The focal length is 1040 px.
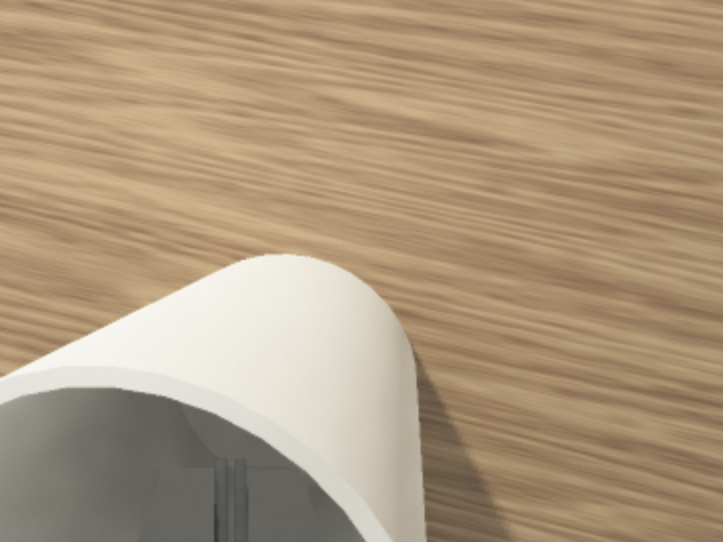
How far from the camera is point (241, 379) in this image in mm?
140

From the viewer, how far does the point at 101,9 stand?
229 millimetres

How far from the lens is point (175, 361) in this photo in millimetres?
139

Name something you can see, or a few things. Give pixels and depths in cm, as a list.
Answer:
- cup (77, 481): 20.3 cm

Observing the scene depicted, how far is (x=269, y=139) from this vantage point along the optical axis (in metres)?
0.232

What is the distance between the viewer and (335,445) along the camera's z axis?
13.9 cm

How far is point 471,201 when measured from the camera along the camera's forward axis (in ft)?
0.753

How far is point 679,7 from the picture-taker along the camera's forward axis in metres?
0.214

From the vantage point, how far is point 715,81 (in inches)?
8.52
